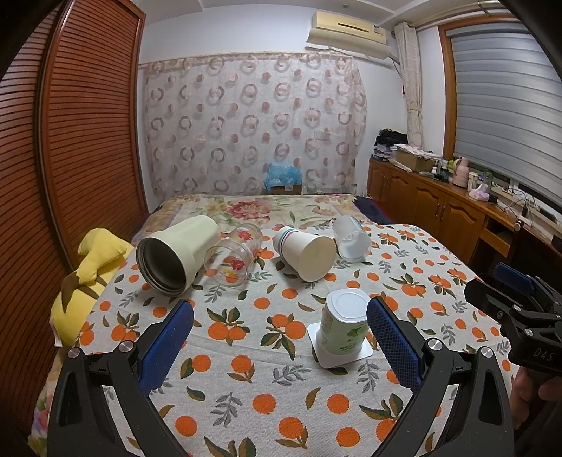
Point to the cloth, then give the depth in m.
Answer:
[253, 386], 0.171 m

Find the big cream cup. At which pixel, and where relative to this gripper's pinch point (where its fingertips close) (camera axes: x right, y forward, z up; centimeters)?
[175,256], offset (-12.7, 10.9, 1.4)

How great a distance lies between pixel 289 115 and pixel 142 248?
2.089 meters

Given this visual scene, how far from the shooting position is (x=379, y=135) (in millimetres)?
2037

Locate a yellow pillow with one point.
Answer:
[84,281]

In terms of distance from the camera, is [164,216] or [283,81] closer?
[164,216]

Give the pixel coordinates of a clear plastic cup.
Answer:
(350, 239)

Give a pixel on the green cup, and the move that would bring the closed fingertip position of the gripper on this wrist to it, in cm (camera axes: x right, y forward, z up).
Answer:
[346, 322], offset (5.7, 4.2, -3.8)

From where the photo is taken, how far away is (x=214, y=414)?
0.140 meters

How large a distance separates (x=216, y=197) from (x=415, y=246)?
4.383 ft

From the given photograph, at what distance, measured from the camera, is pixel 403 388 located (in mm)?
154

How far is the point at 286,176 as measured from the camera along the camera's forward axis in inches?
82.79

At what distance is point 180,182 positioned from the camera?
205.9cm

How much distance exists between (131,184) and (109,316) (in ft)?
3.651

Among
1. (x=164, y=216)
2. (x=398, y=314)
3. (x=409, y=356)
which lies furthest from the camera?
(x=164, y=216)

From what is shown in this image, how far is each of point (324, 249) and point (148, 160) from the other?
7.578 feet

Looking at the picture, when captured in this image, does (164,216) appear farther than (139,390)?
Yes

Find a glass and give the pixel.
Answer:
(233, 260)

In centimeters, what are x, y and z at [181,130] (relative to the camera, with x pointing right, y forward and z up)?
(-99.3, 180.6, 109.2)

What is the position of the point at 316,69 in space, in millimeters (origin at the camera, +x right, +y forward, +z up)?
(364, 1674, 1722)

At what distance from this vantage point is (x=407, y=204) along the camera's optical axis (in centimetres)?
165.6

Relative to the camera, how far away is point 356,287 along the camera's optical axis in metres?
0.303

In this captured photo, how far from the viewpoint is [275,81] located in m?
1.716
